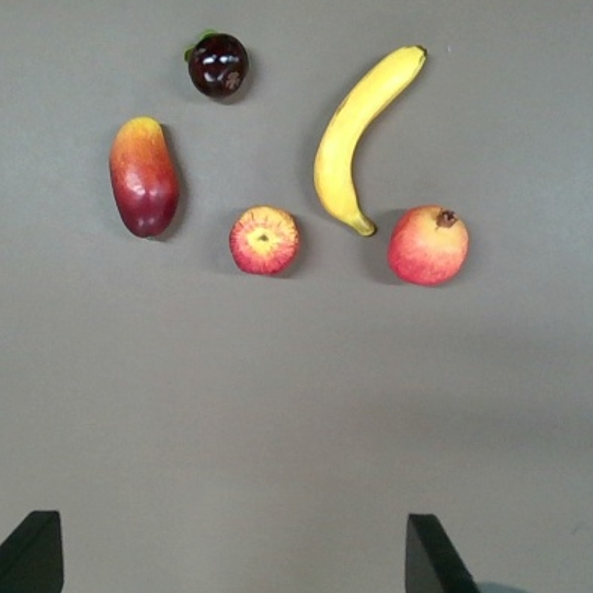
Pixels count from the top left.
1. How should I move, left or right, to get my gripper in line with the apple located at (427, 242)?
right
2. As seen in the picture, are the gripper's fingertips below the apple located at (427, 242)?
yes
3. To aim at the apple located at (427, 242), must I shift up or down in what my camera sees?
up
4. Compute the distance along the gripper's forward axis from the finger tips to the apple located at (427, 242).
400mm
